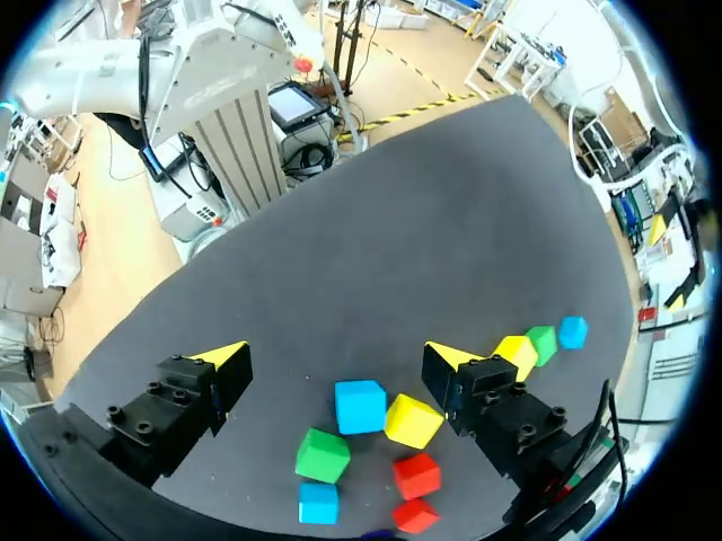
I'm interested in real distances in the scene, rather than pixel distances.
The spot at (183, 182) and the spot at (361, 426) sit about 0.85 metres from each other.
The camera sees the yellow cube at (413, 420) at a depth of 0.13 metres.
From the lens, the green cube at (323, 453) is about 0.12 metres away.
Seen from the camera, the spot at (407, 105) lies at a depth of 1.29 metres.
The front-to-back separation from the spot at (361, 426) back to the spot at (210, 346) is 0.03 metres.
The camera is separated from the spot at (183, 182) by 0.64 metres.
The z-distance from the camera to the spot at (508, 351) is 0.16 metres.
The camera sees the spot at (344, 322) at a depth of 0.17 metres.
